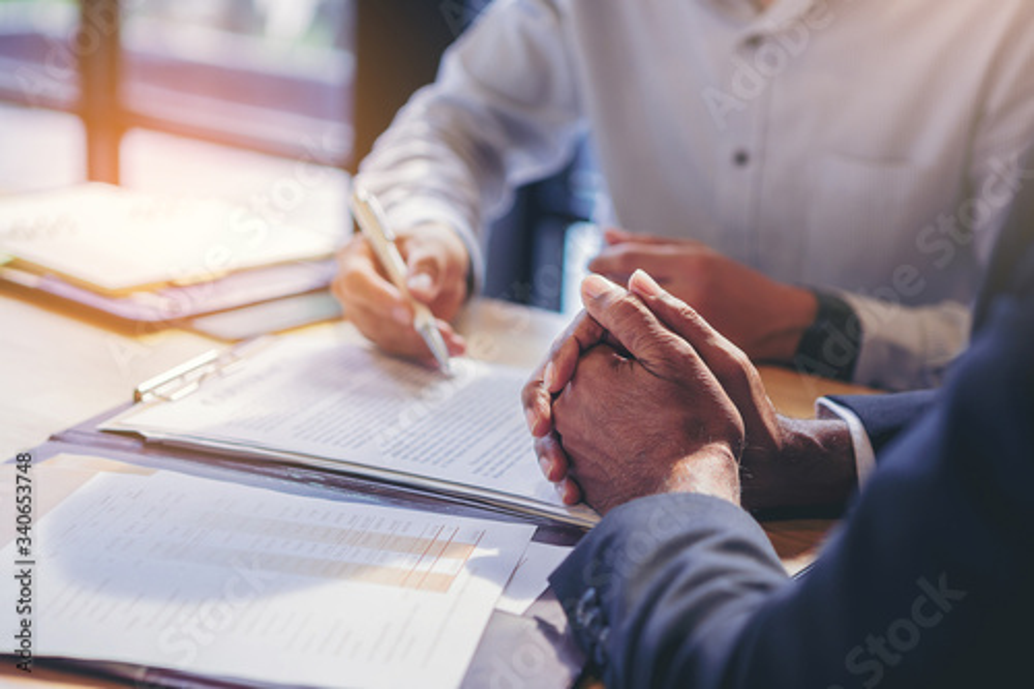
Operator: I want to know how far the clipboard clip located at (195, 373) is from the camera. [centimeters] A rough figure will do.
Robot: 89 cm
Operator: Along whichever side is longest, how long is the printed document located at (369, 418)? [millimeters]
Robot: 287 mm
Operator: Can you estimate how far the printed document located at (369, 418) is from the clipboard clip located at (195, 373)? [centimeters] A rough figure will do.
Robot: 12 cm
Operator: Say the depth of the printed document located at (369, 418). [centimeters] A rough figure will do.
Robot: 84 cm
